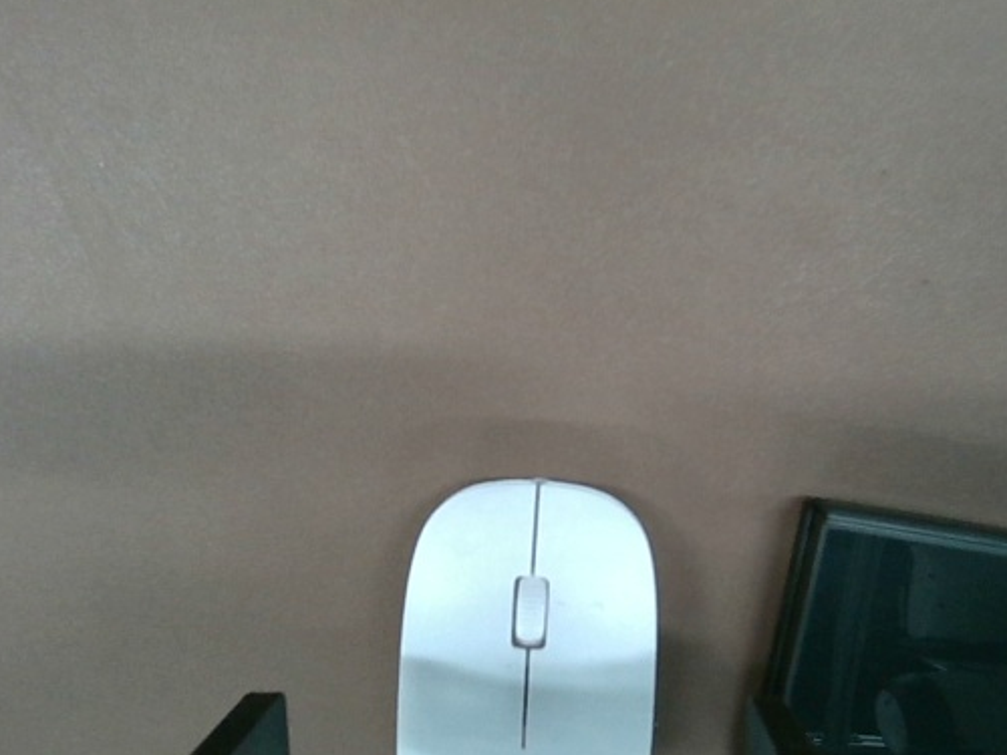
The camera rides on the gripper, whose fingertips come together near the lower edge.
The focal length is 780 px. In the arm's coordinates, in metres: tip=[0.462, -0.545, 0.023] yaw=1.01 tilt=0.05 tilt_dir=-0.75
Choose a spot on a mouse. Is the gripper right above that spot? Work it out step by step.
Mouse: at (530, 602)
Where the gripper would land: (518, 729)
Offset right in the image ≈ 0.004 m
Offset up in the image ≈ 0.028 m
Image right, in the arm's axes = (cos(yaw), sin(yaw)) = (cos(1.01), sin(1.01)) = (0.532, 0.847)
Image up, in the arm's axes = (-sin(yaw), cos(yaw)) = (-0.847, 0.532)
Move = offset right × image right + offset up × image up = 0.004 × (0.532, 0.847) + 0.028 × (-0.847, 0.532) = (-0.022, 0.018) m
New position = tip + move = (0.462, -0.545) + (-0.022, 0.018) = (0.440, -0.527) m
Length of the move = √((-0.022)² + 0.018²) = 0.028 m
Lined up (within 0.02 m)? 0.028 ≥ 0.02, so no
